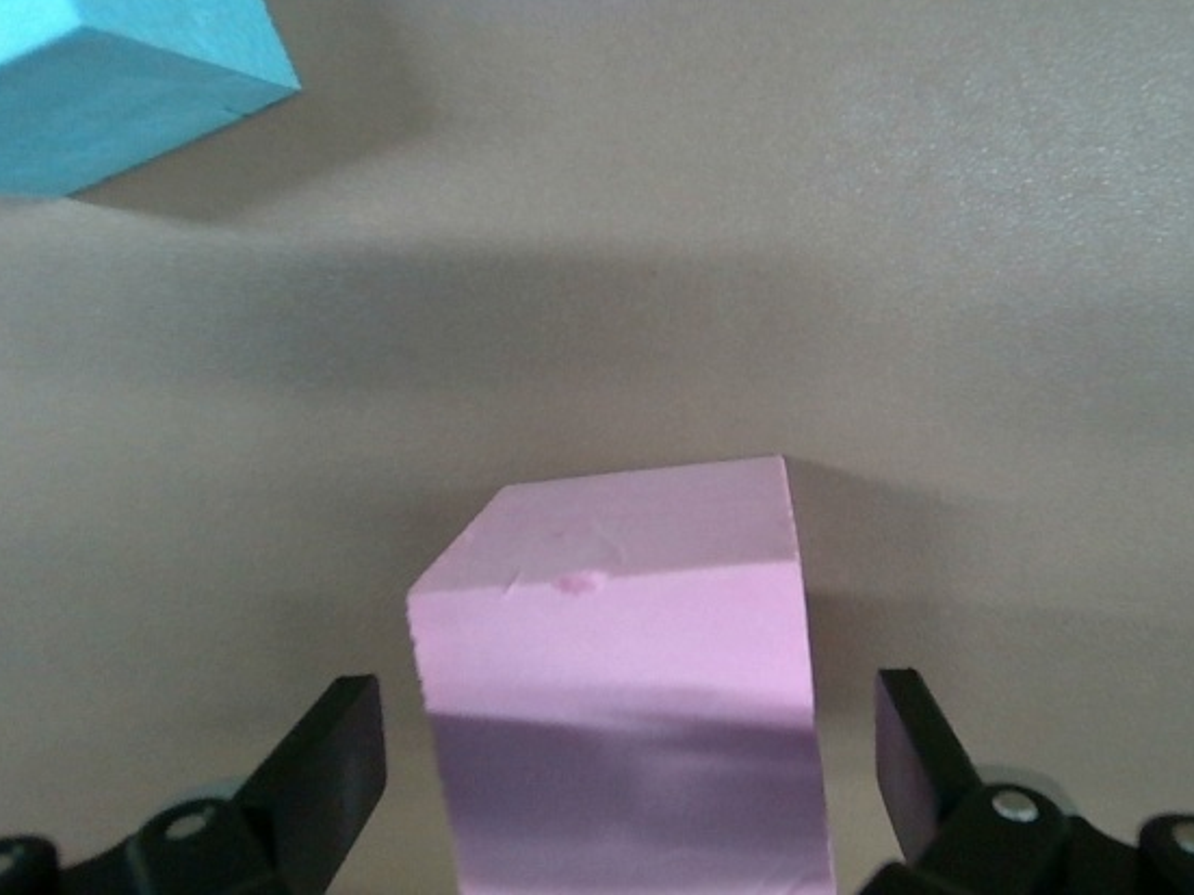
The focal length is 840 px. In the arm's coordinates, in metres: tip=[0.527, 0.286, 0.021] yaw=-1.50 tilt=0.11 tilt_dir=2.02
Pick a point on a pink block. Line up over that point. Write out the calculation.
Pink block: pixel (620, 722)
Where the gripper would land: (632, 683)
Gap right in the picture ≈ 0.005 m
Gap up in the picture ≈ 0.016 m (as if seen from straight overhead; perspective puts the point's pixel below the landing spot)
Picture right, in the arm's axes = (cos(yaw), sin(yaw)) = (cos(-1.50), sin(-1.50)) = (0.071, -0.997)
Picture up, in the arm's axes = (-sin(yaw), cos(yaw)) = (0.997, 0.071)
Move = gap right × picture right + gap up × picture up = 0.005 × (0.071, -0.997) + 0.016 × (0.997, 0.071) = (0.016, -0.004) m
Goal = tip + move = (0.527, 0.286) + (0.016, -0.004) = (0.543, 0.282) m
Length of the move = √(0.016² + (-0.004)²) = 0.016 m
Lined up before moving (within 0.02 m)? 0.016 < 0.02, so yes
